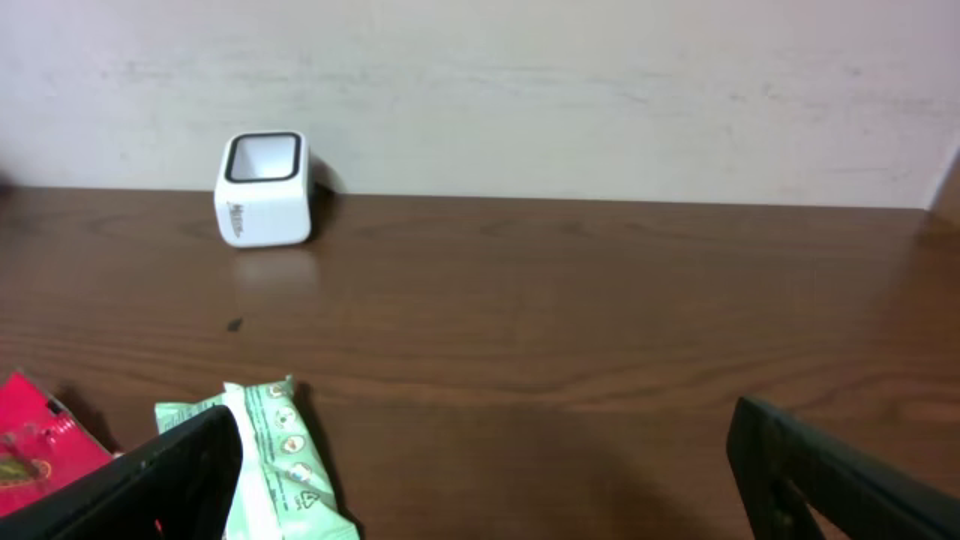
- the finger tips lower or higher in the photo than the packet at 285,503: higher
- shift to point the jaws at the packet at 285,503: left: 3.6 inches, down: 5.1 inches
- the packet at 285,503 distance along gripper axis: 3.6 inches
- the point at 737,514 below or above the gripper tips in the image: below
